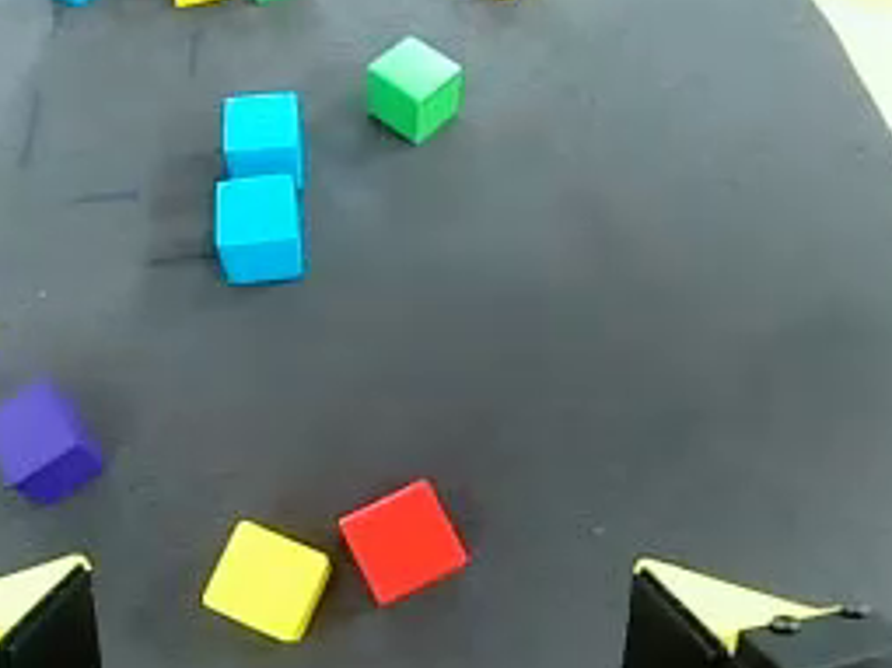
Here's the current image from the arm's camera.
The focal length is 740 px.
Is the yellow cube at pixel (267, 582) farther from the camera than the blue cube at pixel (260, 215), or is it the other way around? blue cube
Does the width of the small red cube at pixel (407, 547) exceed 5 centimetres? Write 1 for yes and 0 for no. 0
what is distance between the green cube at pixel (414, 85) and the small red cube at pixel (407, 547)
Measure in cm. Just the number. 18.7
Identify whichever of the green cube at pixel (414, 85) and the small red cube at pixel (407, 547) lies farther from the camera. green cube
